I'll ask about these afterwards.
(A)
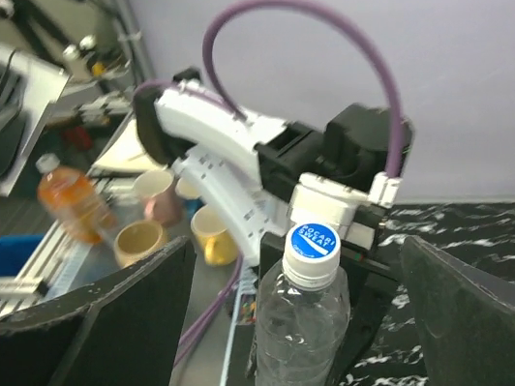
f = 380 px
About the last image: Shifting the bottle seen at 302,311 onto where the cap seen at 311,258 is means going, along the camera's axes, 0.00 m to the right, 0.03 m up and 0.02 m back.
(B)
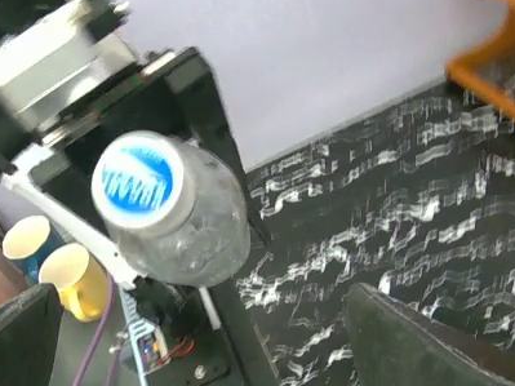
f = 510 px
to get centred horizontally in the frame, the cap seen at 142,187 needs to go right.
